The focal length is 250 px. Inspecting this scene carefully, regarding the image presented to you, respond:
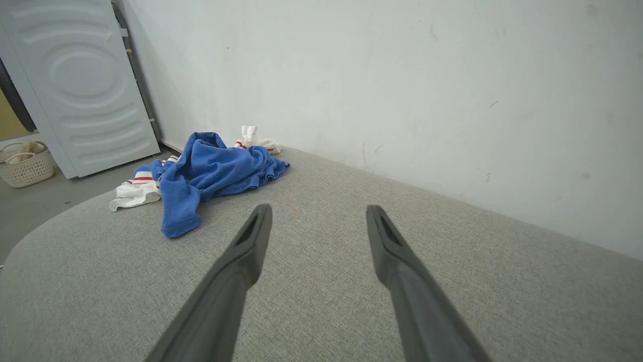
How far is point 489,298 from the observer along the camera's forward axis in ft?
0.69

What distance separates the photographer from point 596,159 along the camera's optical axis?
335mm

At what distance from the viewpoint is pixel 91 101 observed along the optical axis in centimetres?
125.9

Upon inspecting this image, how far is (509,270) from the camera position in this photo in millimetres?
239

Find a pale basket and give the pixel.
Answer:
[28, 166]

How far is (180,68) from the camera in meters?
1.09

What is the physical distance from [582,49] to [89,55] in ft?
5.87

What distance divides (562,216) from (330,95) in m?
0.51

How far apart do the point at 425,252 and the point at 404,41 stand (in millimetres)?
383

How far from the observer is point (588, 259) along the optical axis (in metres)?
0.25

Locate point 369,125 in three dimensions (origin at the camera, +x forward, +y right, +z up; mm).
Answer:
(568, 117, 126)

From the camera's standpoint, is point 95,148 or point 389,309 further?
point 95,148

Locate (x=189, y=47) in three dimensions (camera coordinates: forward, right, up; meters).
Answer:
(0.962, -0.504, 0.524)

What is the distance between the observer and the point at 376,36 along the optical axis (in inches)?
18.97

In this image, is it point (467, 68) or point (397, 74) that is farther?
point (397, 74)

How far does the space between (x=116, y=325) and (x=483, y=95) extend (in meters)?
0.55

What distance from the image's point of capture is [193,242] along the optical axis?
0.28 metres
